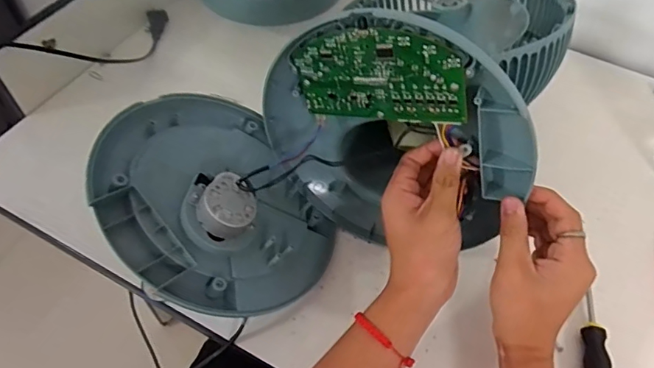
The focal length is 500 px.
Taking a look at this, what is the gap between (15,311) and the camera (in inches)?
52.49

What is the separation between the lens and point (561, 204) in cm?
40.2

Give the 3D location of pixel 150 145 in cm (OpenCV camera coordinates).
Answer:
(-17.0, -3.7, 48.4)

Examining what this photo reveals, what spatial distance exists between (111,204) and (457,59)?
1.000ft

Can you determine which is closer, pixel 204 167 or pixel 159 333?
pixel 204 167

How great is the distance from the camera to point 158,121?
19.75 inches

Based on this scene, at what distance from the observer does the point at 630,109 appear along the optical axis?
0.655m

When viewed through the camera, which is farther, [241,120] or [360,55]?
[241,120]

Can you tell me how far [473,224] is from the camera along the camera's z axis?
45.3 centimetres

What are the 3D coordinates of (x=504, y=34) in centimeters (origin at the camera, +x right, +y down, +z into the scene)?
(17.4, -14.6, 48.4)

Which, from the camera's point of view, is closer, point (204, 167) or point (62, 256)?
point (204, 167)

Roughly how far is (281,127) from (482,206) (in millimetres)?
206

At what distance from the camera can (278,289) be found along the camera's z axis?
0.462 metres

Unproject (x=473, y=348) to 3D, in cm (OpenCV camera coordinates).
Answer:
(14.0, 15.7, 47.0)

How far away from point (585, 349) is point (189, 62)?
57.6 cm

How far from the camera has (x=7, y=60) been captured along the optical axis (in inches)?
22.52

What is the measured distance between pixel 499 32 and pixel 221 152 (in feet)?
1.002

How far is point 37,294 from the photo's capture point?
4.497ft

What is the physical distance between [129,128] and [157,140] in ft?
0.092

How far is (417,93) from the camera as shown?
0.393m

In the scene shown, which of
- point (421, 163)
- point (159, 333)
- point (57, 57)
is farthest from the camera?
point (159, 333)

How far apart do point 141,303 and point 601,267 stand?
0.965 meters

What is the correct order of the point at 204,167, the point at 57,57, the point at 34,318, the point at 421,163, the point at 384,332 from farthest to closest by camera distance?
the point at 34,318
the point at 57,57
the point at 204,167
the point at 421,163
the point at 384,332
